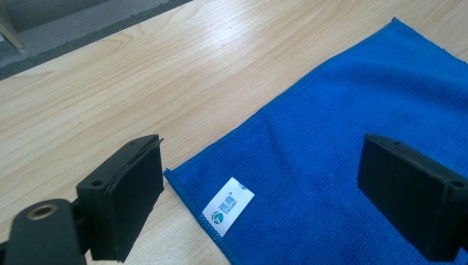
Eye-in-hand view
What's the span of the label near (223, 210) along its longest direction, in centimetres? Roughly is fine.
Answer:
3
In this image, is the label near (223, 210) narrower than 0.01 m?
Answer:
no
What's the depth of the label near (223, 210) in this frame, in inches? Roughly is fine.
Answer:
6
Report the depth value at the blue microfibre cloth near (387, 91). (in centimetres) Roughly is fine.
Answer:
22
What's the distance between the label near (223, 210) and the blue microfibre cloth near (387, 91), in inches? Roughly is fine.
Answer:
7
